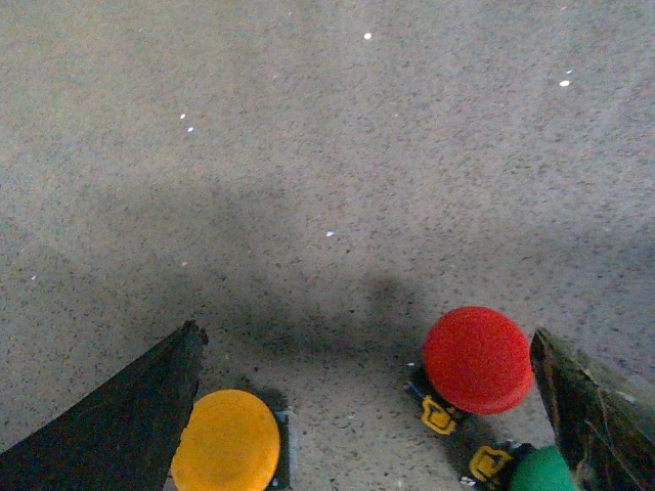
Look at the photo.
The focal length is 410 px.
**Question:** When you look at this picture and think about how far things are from the camera, which would you say is nearer, the spot at pixel column 102, row 282 or the spot at pixel column 603, row 83?
**Answer:** spot at pixel column 102, row 282

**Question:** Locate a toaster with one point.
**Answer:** No toaster visible

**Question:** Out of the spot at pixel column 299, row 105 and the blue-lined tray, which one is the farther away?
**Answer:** Not in frame

**Question:** Where in the image can you see the yellow button?
**Answer:** column 226, row 443

